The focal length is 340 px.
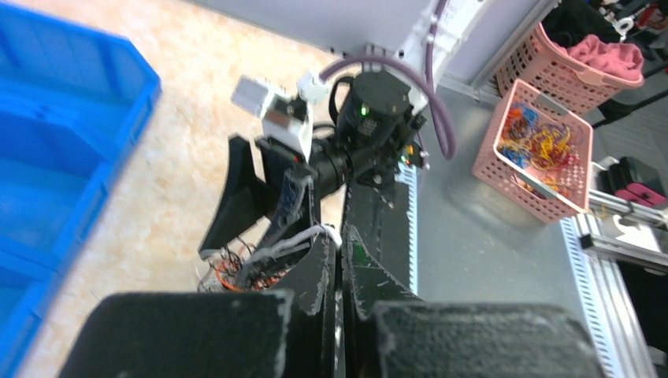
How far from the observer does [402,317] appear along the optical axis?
0.108 feet

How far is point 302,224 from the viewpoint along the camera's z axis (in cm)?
30.1

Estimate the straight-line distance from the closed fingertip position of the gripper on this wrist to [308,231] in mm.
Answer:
157

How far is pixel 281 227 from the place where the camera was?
11.40 inches

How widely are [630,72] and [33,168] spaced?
1.16 metres

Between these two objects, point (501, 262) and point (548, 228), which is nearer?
point (501, 262)

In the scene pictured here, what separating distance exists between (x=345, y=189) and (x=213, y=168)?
0.22m

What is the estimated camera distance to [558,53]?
73.2cm

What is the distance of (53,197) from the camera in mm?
434

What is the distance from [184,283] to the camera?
0.43 metres

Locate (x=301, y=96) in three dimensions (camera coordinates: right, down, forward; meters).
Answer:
(-0.030, -0.072, 0.266)

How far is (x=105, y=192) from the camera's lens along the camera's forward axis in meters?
0.42

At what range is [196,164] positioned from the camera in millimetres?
524

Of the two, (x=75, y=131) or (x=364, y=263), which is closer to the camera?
(x=364, y=263)

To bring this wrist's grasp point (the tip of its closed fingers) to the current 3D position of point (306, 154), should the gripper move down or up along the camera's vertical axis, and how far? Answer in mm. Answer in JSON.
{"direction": "up", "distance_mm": 49}

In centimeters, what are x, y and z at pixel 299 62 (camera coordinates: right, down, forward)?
(-8.4, -26.8, 72.0)

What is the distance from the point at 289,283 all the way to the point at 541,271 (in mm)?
686

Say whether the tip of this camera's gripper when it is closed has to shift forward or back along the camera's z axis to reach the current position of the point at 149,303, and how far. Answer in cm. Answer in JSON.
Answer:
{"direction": "back", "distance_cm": 11.5}

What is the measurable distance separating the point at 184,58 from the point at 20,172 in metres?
0.32

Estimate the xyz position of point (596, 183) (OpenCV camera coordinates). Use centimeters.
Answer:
(136.3, -3.2, 178.4)

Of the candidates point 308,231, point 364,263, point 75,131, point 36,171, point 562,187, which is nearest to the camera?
point 364,263

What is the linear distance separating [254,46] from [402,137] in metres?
0.46

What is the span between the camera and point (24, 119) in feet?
1.21

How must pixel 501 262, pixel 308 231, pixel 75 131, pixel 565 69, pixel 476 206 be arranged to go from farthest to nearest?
1. pixel 565 69
2. pixel 476 206
3. pixel 501 262
4. pixel 75 131
5. pixel 308 231

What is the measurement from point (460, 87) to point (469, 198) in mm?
336

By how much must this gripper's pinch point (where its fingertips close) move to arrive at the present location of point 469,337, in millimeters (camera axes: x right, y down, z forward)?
(12, -5, -118)
